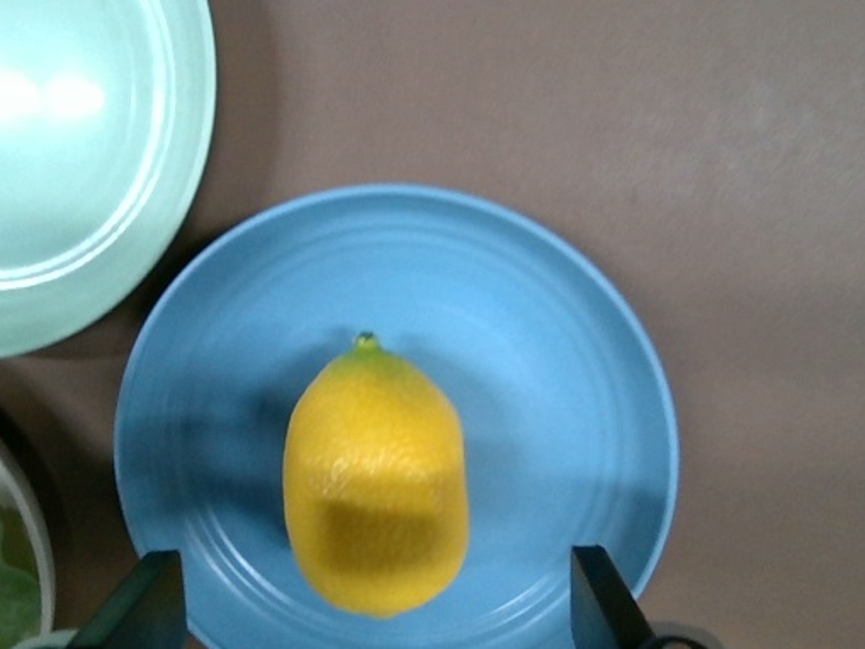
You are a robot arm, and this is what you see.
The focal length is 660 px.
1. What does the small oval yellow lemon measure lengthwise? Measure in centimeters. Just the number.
8.8
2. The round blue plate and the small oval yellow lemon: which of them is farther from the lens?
round blue plate
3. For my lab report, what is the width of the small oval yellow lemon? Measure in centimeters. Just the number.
5.6
